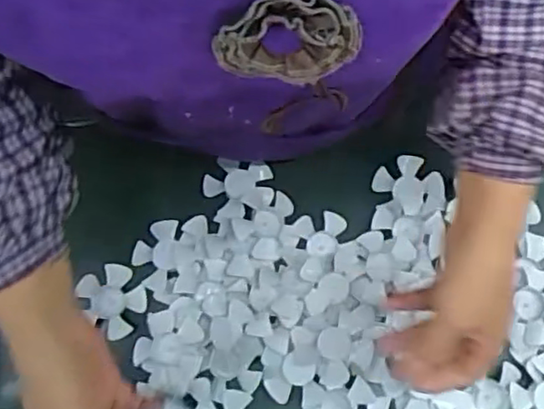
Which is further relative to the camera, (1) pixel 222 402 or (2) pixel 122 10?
(1) pixel 222 402

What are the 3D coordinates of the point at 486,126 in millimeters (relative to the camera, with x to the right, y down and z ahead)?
(146, -53, 425)

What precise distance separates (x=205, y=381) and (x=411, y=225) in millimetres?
259

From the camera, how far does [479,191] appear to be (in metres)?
0.459

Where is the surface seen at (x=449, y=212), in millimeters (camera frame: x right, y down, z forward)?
(187, 8, 666)

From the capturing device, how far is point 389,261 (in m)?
0.659

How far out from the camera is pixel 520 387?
0.640m

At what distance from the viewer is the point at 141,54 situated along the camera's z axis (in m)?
0.344

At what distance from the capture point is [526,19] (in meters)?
0.407

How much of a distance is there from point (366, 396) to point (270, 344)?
0.343 ft

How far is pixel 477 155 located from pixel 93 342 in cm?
32.8

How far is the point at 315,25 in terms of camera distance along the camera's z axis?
31.0cm

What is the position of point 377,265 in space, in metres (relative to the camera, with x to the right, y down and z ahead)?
(0.109, 0.061, 0.659)

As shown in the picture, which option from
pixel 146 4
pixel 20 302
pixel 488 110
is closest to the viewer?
pixel 146 4

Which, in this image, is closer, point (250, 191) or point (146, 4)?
point (146, 4)

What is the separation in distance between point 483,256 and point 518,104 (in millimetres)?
114

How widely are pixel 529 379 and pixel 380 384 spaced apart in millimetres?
149

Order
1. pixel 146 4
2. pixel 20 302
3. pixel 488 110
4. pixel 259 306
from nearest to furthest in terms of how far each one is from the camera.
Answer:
pixel 146 4 < pixel 488 110 < pixel 20 302 < pixel 259 306

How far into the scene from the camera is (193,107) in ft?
1.437

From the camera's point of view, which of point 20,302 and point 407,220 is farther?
point 407,220

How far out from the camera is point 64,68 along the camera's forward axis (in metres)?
0.364

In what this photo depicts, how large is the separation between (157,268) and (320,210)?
181mm

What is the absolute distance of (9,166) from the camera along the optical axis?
1.503 ft
